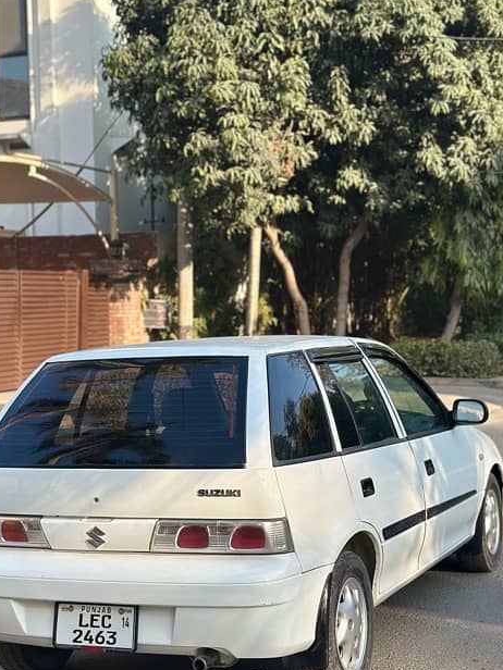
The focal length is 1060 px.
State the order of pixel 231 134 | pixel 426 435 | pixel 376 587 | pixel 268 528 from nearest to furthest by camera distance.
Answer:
pixel 268 528 < pixel 376 587 < pixel 426 435 < pixel 231 134

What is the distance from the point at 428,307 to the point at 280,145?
8.53 m

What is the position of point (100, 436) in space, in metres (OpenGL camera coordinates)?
(-0.68, -0.46, -4.81)

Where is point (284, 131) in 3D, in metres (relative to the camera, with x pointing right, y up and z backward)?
(0.59, 3.64, -18.97)

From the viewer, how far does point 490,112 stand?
19.1m

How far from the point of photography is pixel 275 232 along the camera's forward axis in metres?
21.3

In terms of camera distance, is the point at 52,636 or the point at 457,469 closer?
the point at 52,636

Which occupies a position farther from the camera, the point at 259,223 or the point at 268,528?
the point at 259,223

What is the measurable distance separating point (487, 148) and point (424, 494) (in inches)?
578

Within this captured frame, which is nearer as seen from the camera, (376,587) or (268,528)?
(268,528)

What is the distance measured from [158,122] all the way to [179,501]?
1470 cm

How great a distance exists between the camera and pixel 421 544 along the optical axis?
5739 millimetres

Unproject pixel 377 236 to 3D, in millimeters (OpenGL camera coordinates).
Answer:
(2836, 2222, -24054)

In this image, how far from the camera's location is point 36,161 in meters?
17.4

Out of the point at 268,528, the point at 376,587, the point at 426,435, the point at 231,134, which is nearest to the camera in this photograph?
the point at 268,528

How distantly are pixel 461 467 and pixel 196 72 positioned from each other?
39.5 feet

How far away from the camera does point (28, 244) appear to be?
21626 mm

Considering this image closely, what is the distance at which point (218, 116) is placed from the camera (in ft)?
58.5

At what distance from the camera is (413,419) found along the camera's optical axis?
6221 mm

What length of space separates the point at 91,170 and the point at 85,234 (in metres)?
1.86

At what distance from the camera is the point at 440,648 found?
216 inches

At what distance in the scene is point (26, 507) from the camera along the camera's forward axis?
4.63 meters

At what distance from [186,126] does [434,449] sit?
1325cm
